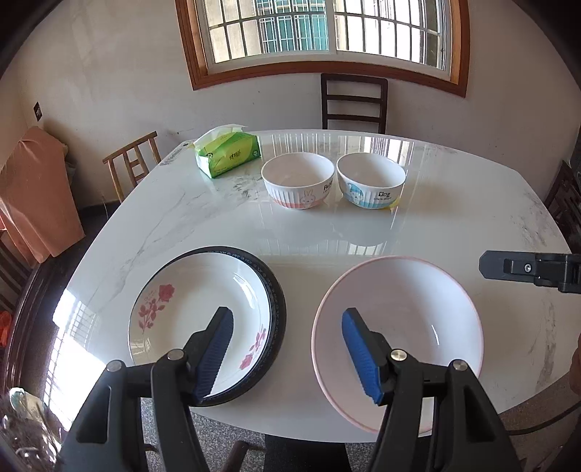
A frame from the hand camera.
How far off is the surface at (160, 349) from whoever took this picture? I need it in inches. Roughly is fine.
8
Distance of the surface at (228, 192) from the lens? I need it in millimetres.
412
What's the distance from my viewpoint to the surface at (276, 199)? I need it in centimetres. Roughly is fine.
33
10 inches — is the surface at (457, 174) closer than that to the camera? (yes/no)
no
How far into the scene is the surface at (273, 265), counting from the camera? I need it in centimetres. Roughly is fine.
29
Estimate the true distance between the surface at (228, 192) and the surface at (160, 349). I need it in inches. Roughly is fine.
12
